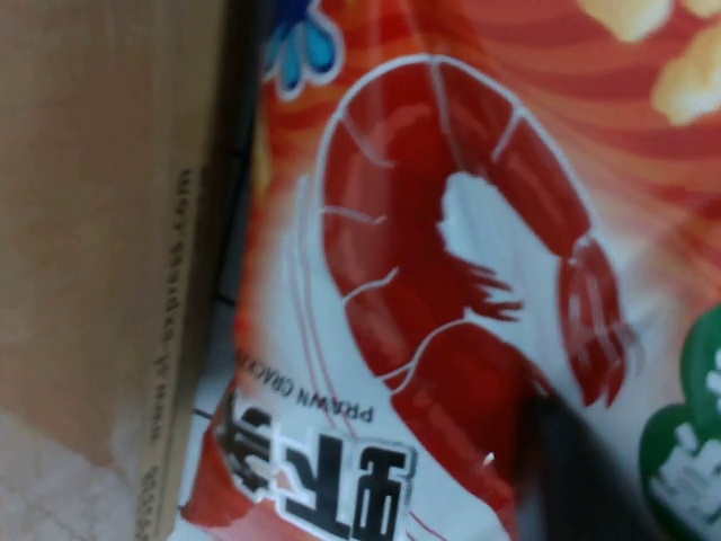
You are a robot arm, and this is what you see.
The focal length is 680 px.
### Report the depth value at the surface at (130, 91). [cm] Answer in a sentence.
I'd estimate 14.6 cm.

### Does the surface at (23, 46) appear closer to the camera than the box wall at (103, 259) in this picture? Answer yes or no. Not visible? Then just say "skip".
yes

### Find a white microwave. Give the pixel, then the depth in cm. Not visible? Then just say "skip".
skip

